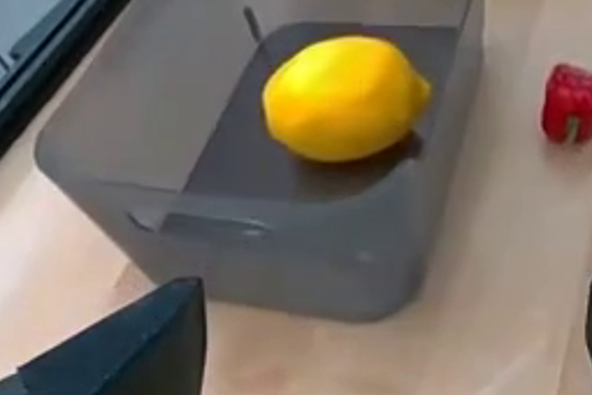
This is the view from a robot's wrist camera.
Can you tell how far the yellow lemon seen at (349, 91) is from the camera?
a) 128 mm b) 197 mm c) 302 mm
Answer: c)
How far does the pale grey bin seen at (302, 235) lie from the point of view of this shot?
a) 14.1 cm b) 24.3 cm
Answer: b)
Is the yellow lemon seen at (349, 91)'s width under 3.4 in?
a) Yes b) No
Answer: a)
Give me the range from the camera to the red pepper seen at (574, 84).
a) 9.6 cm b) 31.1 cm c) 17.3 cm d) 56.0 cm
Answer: b)
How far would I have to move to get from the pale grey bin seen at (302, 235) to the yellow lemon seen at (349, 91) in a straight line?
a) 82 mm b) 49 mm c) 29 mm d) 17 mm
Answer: a)
